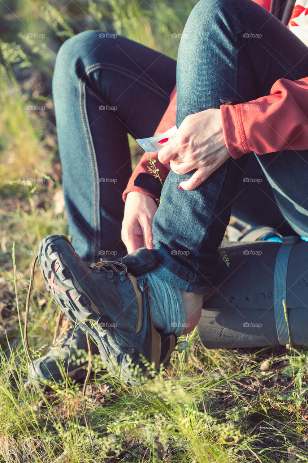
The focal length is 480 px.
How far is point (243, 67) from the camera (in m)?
0.788
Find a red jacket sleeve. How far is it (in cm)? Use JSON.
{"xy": [144, 158], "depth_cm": 95.0}
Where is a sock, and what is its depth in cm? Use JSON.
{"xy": [165, 306], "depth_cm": 83.7}
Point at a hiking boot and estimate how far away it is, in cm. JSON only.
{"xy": [108, 306], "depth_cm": 79.3}
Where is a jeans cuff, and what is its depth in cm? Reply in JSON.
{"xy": [178, 280], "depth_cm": 82.6}
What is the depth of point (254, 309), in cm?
86.8
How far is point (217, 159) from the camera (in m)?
0.782
